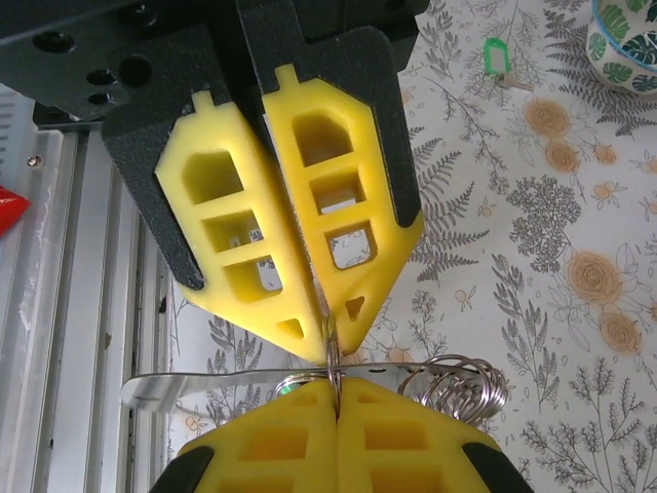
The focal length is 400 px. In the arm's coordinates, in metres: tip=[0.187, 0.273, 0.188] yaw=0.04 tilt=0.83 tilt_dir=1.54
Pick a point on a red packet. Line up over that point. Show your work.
Red packet: at (12, 204)
Where the gripper would land: (314, 407)
Error right in the image ≈ -0.214 m
Error up in the image ≈ 0.136 m
Image right, in the arm's axes = (cos(yaw), sin(yaw)) = (cos(0.04), sin(0.04)) = (0.999, 0.040)
Image up, in the arm's axes = (-sin(yaw), cos(yaw)) = (-0.040, 0.999)
Move = error right * image right + error up * image up = -0.214 * (0.999, 0.040) + 0.136 * (-0.040, 0.999) = (-0.219, 0.127) m
Goal = tip + move = (0.187, 0.273) + (-0.219, 0.127) = (-0.032, 0.400) m
Distance to move = sqrt((-0.219)^2 + 0.127^2) = 0.253 m
Lined up to begin with (within 0.02 m)? 0.253 >= 0.02, so no
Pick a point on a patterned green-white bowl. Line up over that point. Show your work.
Patterned green-white bowl: at (630, 71)
Where the gripper would land: (314, 407)
Error right in the image ≈ 0.253 m
Error up in the image ≈ 0.247 m
Image right, in the arm's axes = (cos(yaw), sin(yaw)) = (cos(0.04), sin(0.04)) = (0.999, 0.040)
Image up, in the arm's axes = (-sin(yaw), cos(yaw)) = (-0.040, 0.999)
Move = error right * image right + error up * image up = 0.253 * (0.999, 0.040) + 0.247 * (-0.040, 0.999) = (0.243, 0.257) m
Goal = tip + move = (0.187, 0.273) + (0.243, 0.257) = (0.430, 0.530) m
Distance to move = sqrt(0.243^2 + 0.257^2) = 0.354 m
Lined up to begin with (within 0.02 m)? 0.354 >= 0.02, so no
